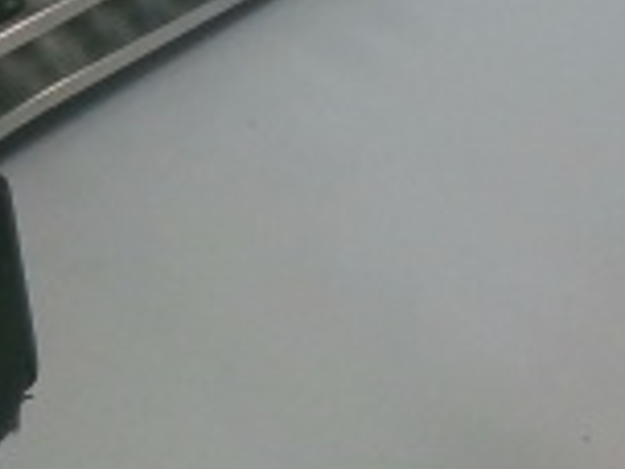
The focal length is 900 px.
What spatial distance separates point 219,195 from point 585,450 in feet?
0.45

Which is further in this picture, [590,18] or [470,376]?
[590,18]

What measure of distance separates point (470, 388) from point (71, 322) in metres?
0.11

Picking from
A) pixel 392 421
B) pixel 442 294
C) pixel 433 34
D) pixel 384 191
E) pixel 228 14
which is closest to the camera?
pixel 392 421

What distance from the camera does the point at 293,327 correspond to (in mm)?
239

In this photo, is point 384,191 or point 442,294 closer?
point 442,294

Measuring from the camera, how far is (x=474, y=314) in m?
0.23

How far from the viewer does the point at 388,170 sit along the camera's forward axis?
0.27 m

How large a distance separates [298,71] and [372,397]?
140 mm

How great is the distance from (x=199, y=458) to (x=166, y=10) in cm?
17.5

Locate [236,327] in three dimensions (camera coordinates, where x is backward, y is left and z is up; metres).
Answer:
(-0.243, 0.020, -0.025)

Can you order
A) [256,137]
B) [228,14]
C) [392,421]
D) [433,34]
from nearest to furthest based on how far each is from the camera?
1. [392,421]
2. [256,137]
3. [433,34]
4. [228,14]

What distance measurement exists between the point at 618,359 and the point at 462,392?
0.04m

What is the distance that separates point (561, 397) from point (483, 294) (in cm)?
3.7

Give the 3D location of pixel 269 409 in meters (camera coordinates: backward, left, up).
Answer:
(-0.223, 0.010, -0.043)

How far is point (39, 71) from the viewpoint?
30.9 cm

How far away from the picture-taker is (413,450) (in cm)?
20.7

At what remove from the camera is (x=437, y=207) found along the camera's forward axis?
258 mm

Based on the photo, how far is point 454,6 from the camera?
0.33 meters

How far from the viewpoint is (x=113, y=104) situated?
1.064 feet

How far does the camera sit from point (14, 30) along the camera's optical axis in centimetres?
29.1

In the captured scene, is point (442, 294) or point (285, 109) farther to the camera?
point (285, 109)

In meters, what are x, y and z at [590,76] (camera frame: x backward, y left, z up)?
(-0.286, -0.092, 0.052)
